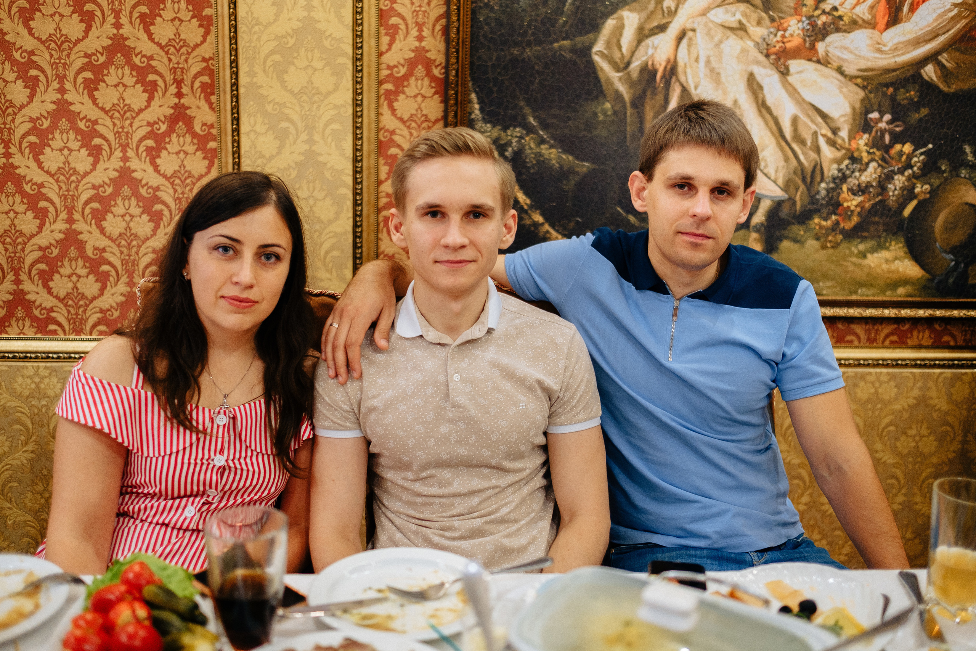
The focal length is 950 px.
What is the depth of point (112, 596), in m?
1.062
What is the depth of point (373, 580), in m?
1.184
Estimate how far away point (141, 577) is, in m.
1.113
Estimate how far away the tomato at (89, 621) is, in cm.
104.0
